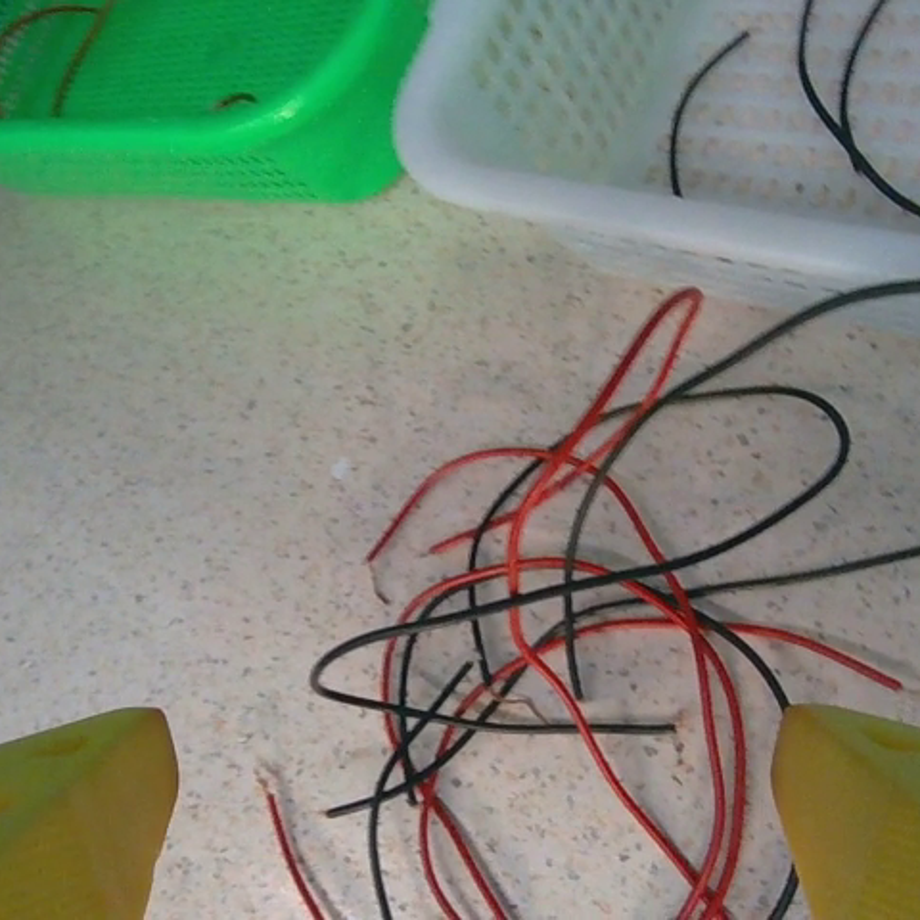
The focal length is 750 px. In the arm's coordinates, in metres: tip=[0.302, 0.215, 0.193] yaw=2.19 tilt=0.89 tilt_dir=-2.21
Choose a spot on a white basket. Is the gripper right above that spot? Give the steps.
White basket: at (537, 104)
Going straight down, the gripper lands at: (660, 752)
Offset right in the picture ≈ -0.012 m
Offset up in the picture ≈ 0.217 m
Picture right, in the arm's axes = (cos(yaw), sin(yaw)) = (cos(2.19), sin(2.19)) = (-0.580, 0.814)
Picture up, in the arm's axes = (-sin(yaw), cos(yaw)) = (-0.814, -0.580)
Move = offset right * picture right + offset up * picture up = -0.012 * (-0.580, 0.814) + 0.217 * (-0.814, -0.580) = (-0.170, -0.136) m
Target = tip + move = (0.302, 0.215) + (-0.170, -0.136) = (0.132, 0.079) m
Length of the move = sqrt((-0.170)^2 + (-0.136)^2) = 0.218 m
Lined up (within 0.02 m)? 0.218 >= 0.02, so no
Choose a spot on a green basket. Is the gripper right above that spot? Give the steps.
Green basket: at (144, 125)
Going straight down, the gripper lands at: (660, 752)
Offset right in the picture ≈ -0.163 m
Offset up in the picture ≈ 0.233 m
Picture right, in the arm's axes = (cos(yaw), sin(yaw)) = (cos(2.19), sin(2.19)) = (-0.580, 0.814)
Picture up, in the arm's axes = (-sin(yaw), cos(yaw)) = (-0.814, -0.580)
Move = offset right * picture right + offset up * picture up = -0.163 * (-0.580, 0.814) + 0.233 * (-0.814, -0.580) = (-0.095, -0.268) m
Target = tip + move = (0.302, 0.215) + (-0.095, -0.268) = (0.207, -0.053) m
Length of the move = sqrt((-0.095)^2 + (-0.268)^2) = 0.284 m
Lined up (within 0.02 m)? 0.284 >= 0.02, so no
